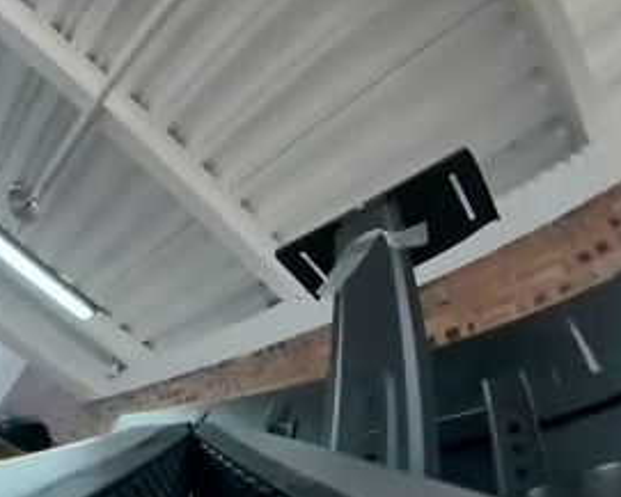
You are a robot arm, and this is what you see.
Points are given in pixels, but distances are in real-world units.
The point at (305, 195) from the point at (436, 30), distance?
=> about 2.7 ft
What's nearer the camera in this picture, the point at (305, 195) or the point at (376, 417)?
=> the point at (376, 417)
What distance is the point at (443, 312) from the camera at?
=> about 3.8 ft
